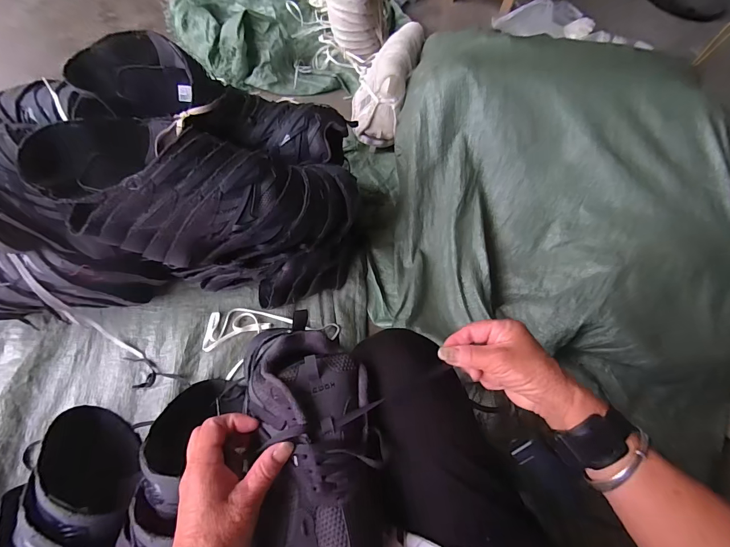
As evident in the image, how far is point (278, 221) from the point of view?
55.3 cm

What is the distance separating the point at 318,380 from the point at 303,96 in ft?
3.490

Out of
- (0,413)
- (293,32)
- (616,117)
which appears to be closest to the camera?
(0,413)

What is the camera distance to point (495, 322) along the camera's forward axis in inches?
14.59

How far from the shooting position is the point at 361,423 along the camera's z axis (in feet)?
1.150

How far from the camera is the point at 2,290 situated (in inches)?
23.89

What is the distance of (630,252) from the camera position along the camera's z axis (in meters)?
0.772

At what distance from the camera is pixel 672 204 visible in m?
0.790

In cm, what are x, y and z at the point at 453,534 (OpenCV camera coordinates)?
(8.0, 23.5, 32.4)

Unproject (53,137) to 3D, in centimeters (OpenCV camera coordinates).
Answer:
(-43.6, -19.0, 50.4)

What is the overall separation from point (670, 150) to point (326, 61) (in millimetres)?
983

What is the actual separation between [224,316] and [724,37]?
6.979ft

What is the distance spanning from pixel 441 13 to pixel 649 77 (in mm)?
997

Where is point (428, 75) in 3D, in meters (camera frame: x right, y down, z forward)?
(0.147, -0.460, 0.836)

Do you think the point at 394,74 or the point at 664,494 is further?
the point at 394,74

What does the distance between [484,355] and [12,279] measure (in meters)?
0.747

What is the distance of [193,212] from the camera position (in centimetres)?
51.8

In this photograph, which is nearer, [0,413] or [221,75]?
[0,413]

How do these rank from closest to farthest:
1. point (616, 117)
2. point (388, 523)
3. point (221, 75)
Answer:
1. point (388, 523)
2. point (616, 117)
3. point (221, 75)

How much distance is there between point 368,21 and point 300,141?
744 mm

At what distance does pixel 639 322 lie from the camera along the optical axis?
28.77 inches

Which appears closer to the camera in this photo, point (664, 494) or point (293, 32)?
point (664, 494)

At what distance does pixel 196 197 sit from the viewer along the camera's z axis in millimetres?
516
